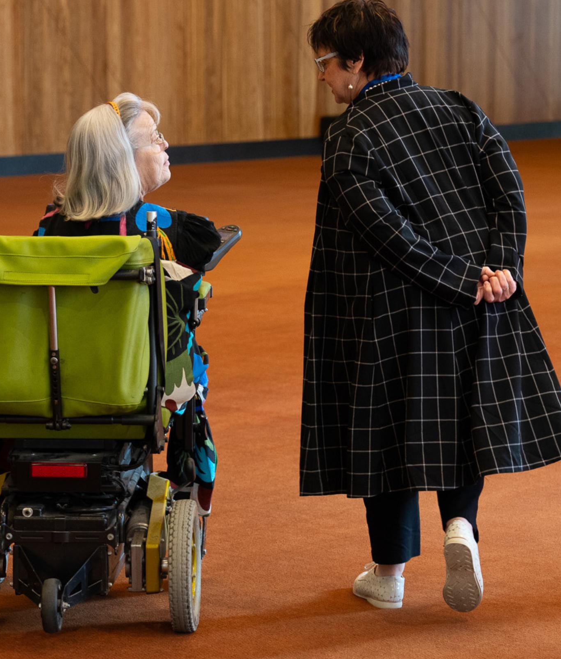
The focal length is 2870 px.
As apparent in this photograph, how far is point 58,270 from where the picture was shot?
496 centimetres

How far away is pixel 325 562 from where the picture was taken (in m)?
6.20

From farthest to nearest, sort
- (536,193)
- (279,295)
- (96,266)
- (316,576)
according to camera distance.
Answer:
(536,193) → (279,295) → (316,576) → (96,266)

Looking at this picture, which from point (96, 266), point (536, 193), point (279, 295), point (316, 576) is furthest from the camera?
point (536, 193)

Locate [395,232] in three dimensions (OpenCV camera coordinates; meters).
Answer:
(0.21, -0.18, 5.23)

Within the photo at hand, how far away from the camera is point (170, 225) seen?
18.1 ft

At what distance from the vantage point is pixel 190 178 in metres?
24.5

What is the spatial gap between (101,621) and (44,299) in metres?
0.75

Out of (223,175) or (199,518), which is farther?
(223,175)

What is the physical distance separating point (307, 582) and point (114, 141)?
1.16 metres

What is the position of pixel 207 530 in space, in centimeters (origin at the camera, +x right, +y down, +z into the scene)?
(-17, 46, 664)

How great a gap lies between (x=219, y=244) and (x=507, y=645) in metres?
0.98

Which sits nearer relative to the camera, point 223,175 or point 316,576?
point 316,576

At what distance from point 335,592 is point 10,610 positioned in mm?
684

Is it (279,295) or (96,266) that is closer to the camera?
(96,266)

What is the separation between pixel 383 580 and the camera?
5.64 m

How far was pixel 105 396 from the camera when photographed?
16.4 feet

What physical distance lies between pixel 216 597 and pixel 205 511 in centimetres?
43

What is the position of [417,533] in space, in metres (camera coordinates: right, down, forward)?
(0.27, 0.40, 5.68)

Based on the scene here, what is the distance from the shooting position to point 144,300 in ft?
16.5

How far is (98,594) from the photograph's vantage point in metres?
5.52

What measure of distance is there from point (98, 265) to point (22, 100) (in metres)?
19.8

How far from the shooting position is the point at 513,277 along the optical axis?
210 inches
